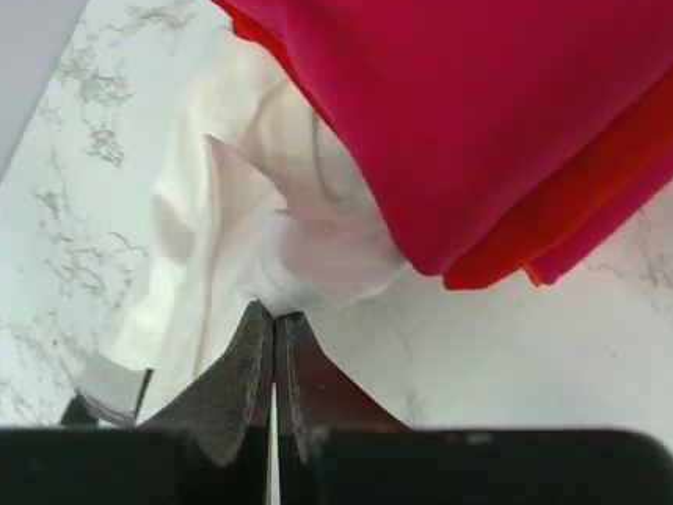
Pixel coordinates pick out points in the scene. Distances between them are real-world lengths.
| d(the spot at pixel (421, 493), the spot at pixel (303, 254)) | 4.7 in |
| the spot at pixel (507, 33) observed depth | 6.7 in |
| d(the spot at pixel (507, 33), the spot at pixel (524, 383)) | 5.7 in |
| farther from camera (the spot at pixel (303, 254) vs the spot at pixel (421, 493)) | the spot at pixel (303, 254) |
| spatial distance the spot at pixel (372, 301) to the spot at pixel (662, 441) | 5.0 in |
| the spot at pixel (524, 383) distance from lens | 10.0 in |
